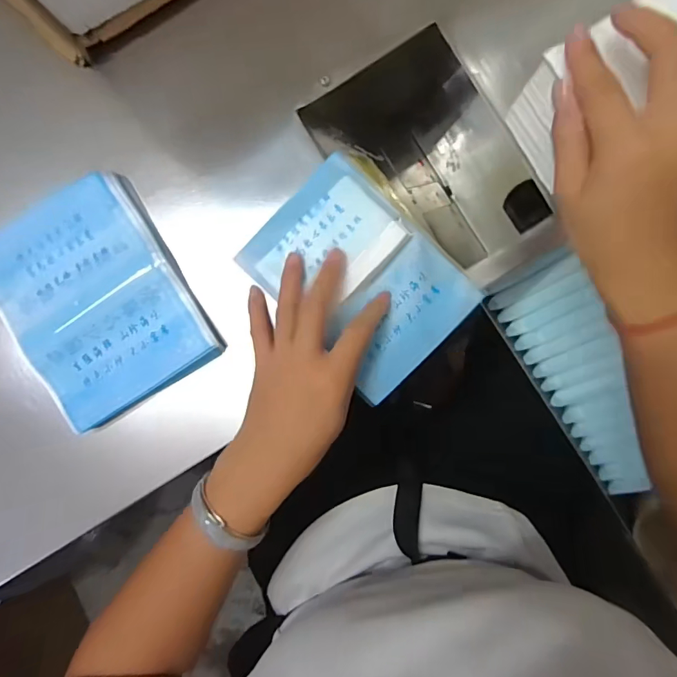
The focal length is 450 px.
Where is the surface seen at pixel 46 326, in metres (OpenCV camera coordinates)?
(-0.221, -0.009, 0.343)

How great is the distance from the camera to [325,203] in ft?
1.121

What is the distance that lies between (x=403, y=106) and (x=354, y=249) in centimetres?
24.4

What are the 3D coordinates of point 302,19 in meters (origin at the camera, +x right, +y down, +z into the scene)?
(-0.031, -0.274, 0.389)

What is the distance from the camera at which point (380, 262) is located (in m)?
0.335

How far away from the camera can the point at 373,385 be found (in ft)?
1.128

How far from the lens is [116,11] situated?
0.349 m

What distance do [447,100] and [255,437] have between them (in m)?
0.405

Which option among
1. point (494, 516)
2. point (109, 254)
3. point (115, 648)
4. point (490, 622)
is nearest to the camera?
point (490, 622)

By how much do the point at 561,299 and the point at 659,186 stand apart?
0.191 metres

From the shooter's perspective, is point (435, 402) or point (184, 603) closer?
point (184, 603)

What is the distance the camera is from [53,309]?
34.5cm

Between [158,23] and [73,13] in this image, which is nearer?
[73,13]

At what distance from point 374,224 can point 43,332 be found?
26.2cm

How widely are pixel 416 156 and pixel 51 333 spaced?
1.324 feet

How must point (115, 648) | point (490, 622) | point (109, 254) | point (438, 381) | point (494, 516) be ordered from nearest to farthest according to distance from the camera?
1. point (490, 622)
2. point (115, 648)
3. point (109, 254)
4. point (494, 516)
5. point (438, 381)

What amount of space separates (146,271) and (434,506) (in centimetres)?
31.5

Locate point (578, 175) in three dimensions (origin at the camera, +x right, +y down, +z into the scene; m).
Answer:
(0.133, -0.091, 0.250)

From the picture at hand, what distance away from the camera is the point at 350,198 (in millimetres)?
339

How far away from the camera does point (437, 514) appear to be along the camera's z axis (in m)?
0.404

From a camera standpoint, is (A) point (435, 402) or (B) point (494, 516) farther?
(A) point (435, 402)

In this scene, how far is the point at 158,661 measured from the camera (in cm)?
30.4

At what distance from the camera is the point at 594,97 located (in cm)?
23.6
